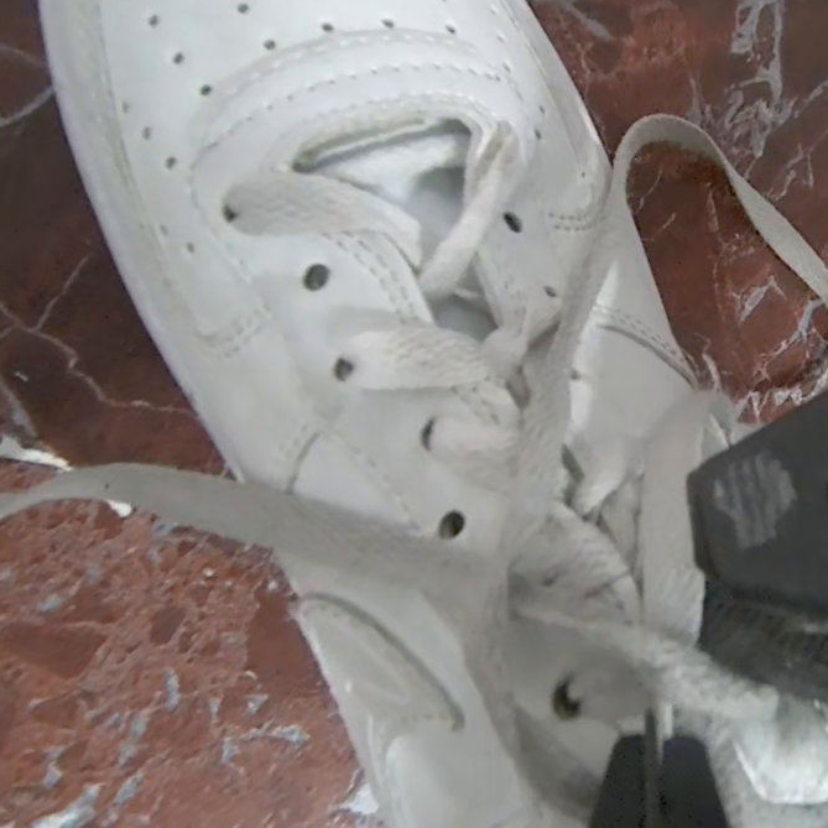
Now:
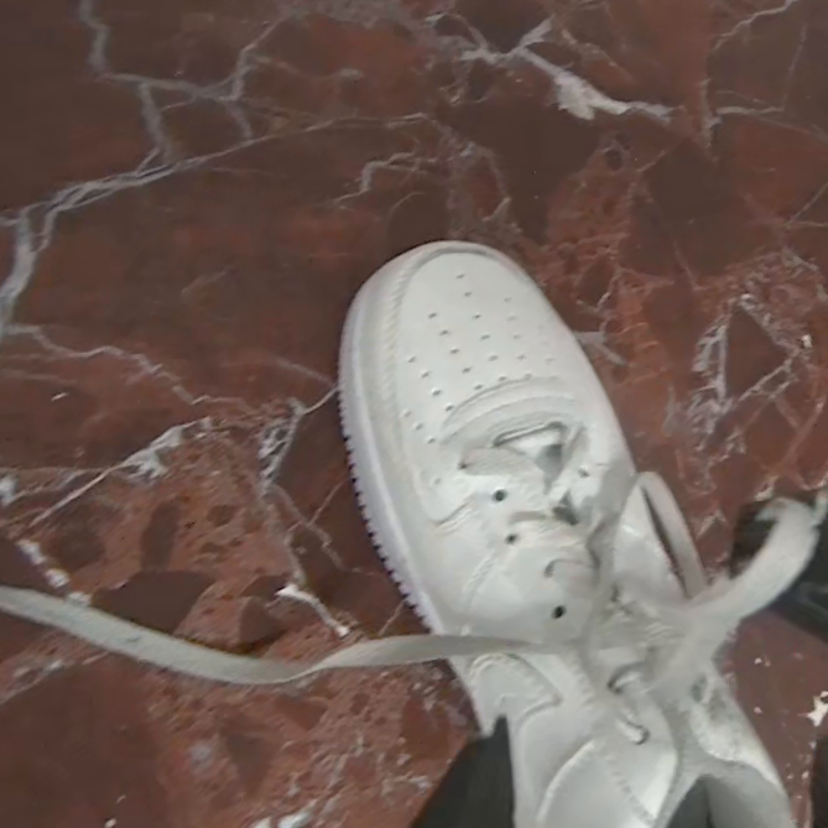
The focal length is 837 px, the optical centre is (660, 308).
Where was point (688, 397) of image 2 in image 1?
[723, 98]
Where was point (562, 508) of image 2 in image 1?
[460, 296]
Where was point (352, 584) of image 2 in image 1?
[132, 429]
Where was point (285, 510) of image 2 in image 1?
out of view
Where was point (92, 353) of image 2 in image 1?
out of view
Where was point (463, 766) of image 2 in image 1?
on the gripper
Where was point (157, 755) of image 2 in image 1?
out of view
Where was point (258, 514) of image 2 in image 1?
out of view
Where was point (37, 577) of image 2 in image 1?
out of view
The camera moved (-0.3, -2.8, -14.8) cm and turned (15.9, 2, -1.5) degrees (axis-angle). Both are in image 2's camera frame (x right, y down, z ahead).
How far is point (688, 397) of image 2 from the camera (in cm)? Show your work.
Match in image 1: (723, 98)
Lens distortion: small, but non-square pixels can throw off triangulation
Depth by eye ≈ 39.4 cm
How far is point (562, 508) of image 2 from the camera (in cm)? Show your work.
Match in image 1: (460, 296)
Lens distortion: small, but non-square pixels can throw off triangulation
Depth by eye ≈ 27.2 cm
